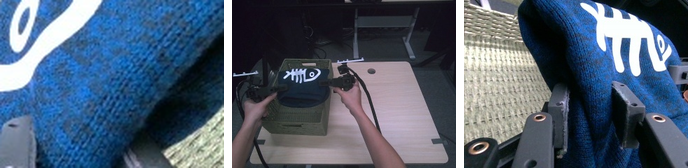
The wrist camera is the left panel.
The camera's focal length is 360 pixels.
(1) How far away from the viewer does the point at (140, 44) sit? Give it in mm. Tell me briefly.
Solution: The estimated depth of the point at (140, 44) from the camera is 83mm.
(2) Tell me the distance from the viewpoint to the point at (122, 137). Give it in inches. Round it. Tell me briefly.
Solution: In this image, the depth of the point at (122, 137) is roughly 3in.
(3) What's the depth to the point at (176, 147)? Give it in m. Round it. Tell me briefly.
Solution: The depth of the point at (176, 147) is 0.35m.
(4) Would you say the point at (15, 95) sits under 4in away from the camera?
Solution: no
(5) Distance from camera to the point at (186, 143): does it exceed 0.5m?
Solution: no
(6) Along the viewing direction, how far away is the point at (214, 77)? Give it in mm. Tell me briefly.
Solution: The point at (214, 77) appears at a camera distance of 96mm.
